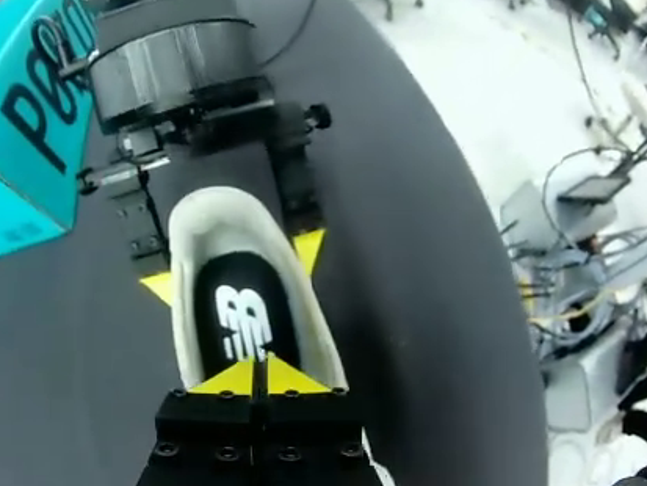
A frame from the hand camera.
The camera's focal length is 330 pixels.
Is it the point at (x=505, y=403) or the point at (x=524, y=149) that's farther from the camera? point at (x=524, y=149)
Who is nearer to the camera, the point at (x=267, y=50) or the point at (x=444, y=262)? point at (x=444, y=262)
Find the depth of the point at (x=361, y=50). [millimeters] 356
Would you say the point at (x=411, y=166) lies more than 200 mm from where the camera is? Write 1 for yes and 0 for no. 1
